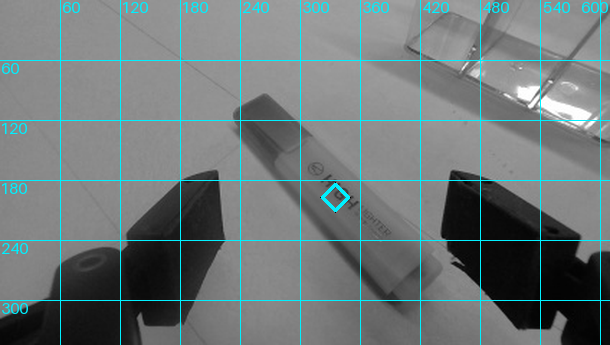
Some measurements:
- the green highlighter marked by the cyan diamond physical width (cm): 2.4
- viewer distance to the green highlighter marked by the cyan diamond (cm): 13.4
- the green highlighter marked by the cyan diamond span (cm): 12.0
